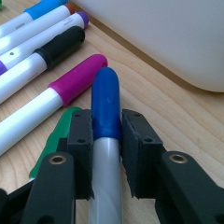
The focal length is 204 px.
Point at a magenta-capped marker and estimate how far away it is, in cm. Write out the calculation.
Position in the image: (9, 126)
Edges: (1, 122), (15, 142)
Apparent span = √((15 − 1)² + (142 − 122)²) = 24 px
Physical span ≈ 1.4 cm
Distance = focal length × physical span / apparent span = 204 × 1.4 / 24 = 11.9 cm
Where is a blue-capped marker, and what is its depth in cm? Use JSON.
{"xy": [106, 121], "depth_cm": 9.2}
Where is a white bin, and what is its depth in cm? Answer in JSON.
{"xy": [195, 42], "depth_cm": 11.6}
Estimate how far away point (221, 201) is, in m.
0.049
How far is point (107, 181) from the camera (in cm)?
7.7
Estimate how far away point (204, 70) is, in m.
0.122
